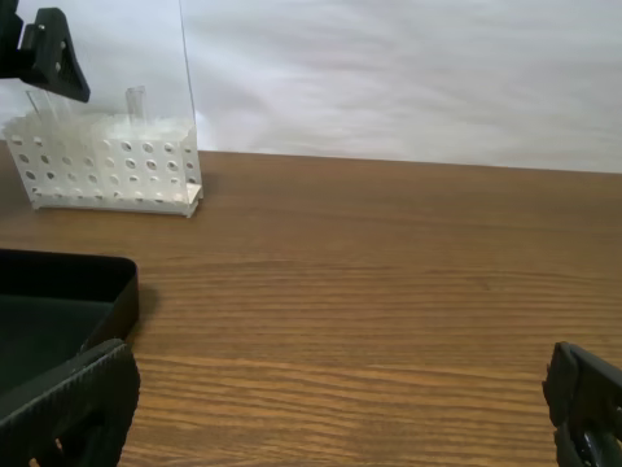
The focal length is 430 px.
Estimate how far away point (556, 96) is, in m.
0.579
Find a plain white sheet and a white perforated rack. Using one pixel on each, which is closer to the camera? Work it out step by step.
Plain white sheet: pixel (588, 84), depth ≈ 57.0 cm
White perforated rack: pixel (99, 161), depth ≈ 44.6 cm
Comparison: 44.6 < 57.0
Closer: white perforated rack
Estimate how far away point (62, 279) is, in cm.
34.3
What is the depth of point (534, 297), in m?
0.387
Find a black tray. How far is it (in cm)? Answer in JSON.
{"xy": [26, 306], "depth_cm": 34.1}
